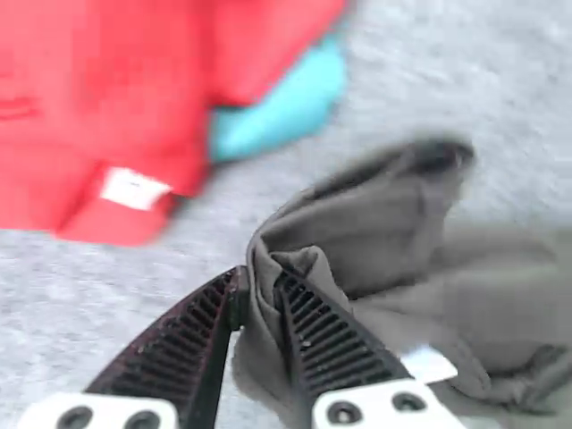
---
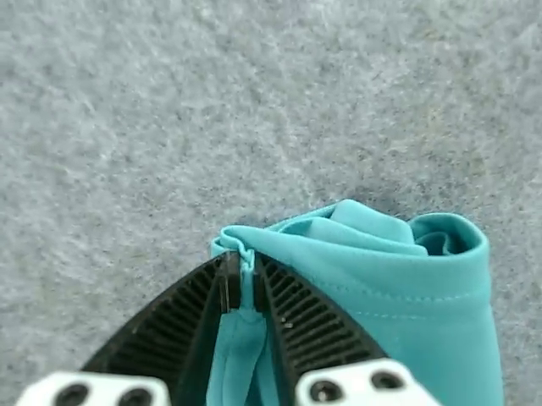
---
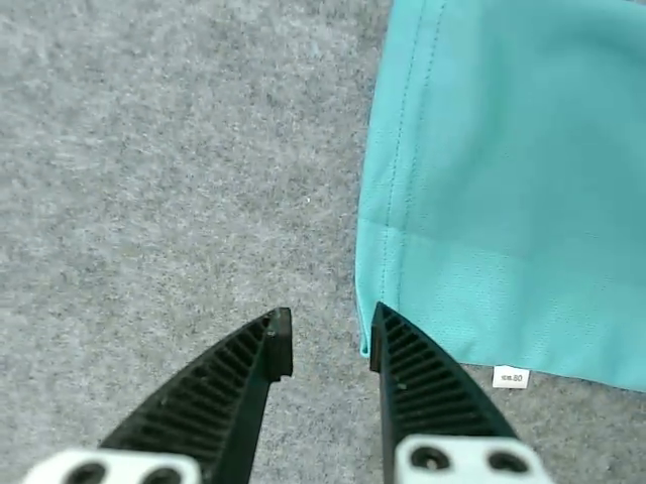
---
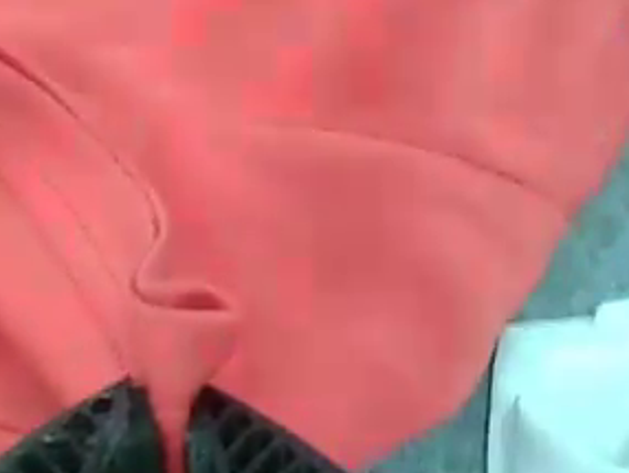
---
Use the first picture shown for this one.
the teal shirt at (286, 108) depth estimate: 152 mm
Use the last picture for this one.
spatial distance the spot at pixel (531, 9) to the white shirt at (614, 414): 91 mm
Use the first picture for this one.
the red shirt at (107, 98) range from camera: 119 mm
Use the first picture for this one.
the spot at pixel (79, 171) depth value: 151 mm
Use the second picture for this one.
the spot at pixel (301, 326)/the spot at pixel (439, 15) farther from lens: The spot at pixel (439, 15)
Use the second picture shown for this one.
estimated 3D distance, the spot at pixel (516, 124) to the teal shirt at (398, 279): 66 mm
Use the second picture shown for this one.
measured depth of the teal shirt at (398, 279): 113 mm
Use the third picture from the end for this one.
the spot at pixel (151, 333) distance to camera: 88 mm
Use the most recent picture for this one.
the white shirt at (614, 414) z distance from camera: 230 mm
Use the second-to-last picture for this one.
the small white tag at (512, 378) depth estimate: 200 mm
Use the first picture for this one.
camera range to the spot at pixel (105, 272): 194 mm
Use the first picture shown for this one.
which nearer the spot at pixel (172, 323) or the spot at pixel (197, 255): The spot at pixel (172, 323)
